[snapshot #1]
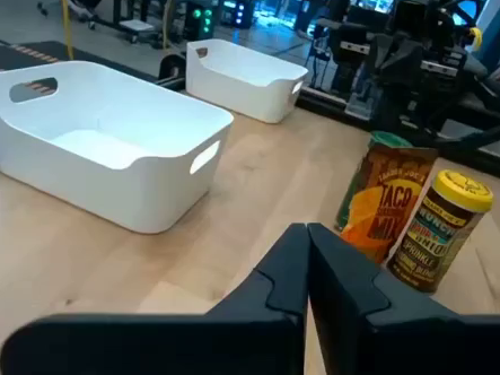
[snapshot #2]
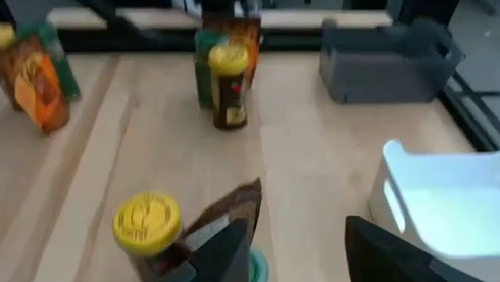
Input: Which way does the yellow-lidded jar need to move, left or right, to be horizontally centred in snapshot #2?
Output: right
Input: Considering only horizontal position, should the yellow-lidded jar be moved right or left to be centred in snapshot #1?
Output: left
